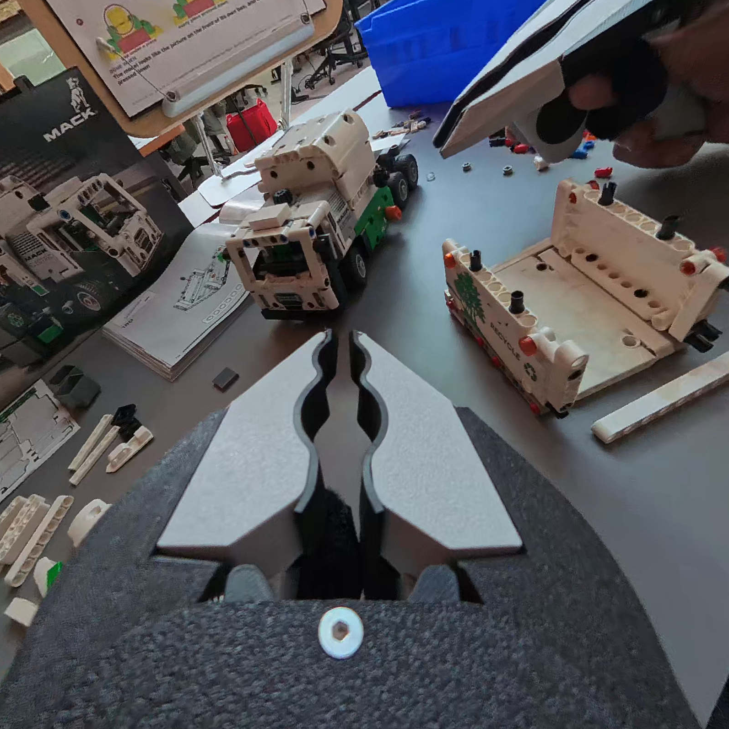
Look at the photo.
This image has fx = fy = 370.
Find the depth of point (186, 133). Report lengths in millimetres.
3033 millimetres
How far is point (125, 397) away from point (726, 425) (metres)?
0.379 metres
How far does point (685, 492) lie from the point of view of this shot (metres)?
0.140 metres
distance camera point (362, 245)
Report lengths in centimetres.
28.7 centimetres
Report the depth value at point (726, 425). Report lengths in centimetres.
15.0 centimetres
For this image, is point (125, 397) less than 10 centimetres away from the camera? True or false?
false
